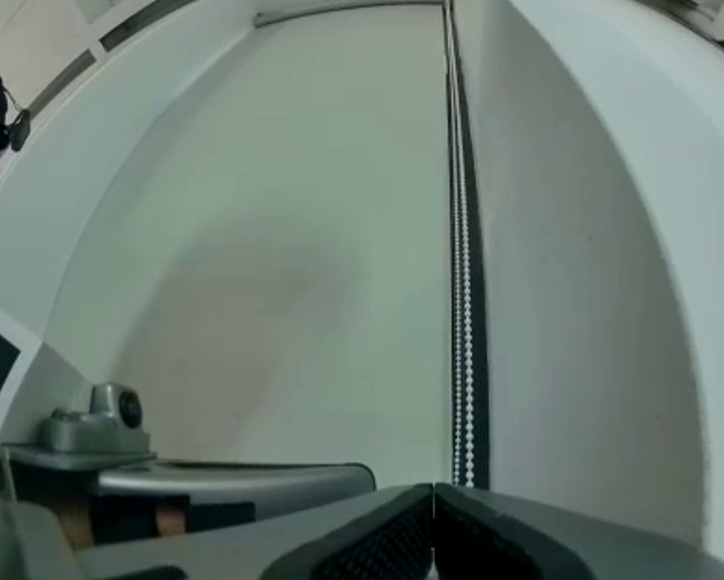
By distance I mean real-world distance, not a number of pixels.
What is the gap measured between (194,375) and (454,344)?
28.3 centimetres

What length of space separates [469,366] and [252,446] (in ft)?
0.751

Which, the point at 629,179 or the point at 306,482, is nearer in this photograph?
the point at 629,179

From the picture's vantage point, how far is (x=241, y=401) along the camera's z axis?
27.5cm

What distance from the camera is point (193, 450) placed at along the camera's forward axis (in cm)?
26.4

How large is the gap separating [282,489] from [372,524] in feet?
0.121

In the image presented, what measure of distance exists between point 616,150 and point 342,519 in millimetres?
154

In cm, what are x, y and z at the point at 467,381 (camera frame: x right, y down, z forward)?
(9.7, 8.5, 24.1)

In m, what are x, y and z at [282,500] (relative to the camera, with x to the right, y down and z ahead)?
(-0.032, 0.071, 0.083)

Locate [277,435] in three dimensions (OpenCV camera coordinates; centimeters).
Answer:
(-8.8, 13.6, 25.3)

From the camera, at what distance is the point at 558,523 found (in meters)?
0.049

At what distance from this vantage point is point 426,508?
0.265 ft

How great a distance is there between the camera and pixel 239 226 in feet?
1.248

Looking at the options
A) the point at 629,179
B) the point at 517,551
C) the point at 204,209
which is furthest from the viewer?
the point at 204,209

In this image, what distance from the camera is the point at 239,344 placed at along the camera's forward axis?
303 millimetres

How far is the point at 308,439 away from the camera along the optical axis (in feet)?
0.806

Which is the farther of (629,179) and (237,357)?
(237,357)

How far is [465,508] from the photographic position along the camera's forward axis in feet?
0.226

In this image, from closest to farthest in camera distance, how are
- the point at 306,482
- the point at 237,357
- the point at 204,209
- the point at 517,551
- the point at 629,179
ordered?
the point at 517,551
the point at 629,179
the point at 306,482
the point at 237,357
the point at 204,209

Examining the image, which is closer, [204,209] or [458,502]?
[458,502]

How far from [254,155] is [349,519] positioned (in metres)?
0.501

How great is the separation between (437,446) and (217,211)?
0.412 meters

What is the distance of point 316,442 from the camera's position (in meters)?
0.243
